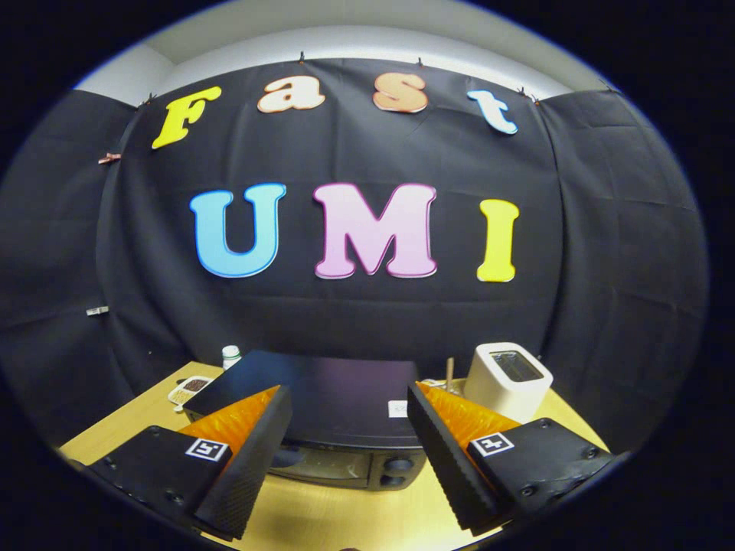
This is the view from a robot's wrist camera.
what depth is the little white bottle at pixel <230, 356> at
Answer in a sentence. Relative to the camera, the little white bottle at pixel <230, 356> sits at a depth of 45.9 centimetres.
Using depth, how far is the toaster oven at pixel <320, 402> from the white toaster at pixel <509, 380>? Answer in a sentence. The distance separating the toaster oven at pixel <320, 402> and the white toaster at pixel <509, 380> is roughly 34.0 centimetres.
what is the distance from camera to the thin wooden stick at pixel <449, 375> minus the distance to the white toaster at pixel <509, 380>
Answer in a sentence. The thin wooden stick at pixel <449, 375> is farther from the camera than the white toaster at pixel <509, 380> by 12.6 centimetres.
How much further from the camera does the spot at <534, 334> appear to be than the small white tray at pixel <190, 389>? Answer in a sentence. Relative to the small white tray at pixel <190, 389>, the spot at <534, 334> is further back by 38.7 centimetres.
